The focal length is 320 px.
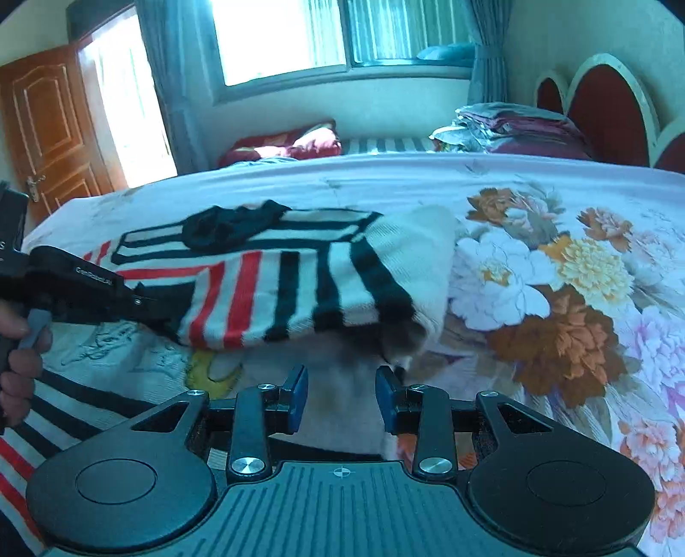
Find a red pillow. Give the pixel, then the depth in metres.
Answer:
(282, 145), 1.560 metres

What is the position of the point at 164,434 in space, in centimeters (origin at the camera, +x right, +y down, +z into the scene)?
(-4.2, 3.2, 6.1)

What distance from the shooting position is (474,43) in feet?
4.213

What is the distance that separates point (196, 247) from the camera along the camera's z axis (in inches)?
14.67

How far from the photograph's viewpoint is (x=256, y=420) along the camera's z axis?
0.074 meters

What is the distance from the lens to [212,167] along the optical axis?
1889 millimetres

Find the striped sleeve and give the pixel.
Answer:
[291, 291]

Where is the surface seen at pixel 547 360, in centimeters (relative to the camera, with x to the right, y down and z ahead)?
(15.1, 4.7, 19.7)

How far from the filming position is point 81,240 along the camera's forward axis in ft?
1.552

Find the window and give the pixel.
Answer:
(282, 38)

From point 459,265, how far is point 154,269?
1.151ft

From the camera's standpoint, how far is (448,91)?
1.557 metres

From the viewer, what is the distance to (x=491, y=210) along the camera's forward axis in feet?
1.209

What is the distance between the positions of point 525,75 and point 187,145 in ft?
7.047

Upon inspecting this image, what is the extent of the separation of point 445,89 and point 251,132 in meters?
1.230

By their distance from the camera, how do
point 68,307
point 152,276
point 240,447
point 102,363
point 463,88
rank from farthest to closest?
point 463,88 > point 152,276 > point 102,363 > point 68,307 > point 240,447

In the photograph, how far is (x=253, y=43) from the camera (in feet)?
5.051

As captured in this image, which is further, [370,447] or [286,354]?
[286,354]

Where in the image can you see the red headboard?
[607,112]

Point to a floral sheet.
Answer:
(556, 266)

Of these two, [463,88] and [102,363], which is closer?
[102,363]

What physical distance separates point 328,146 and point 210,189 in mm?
1012

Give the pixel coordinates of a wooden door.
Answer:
[46,124]
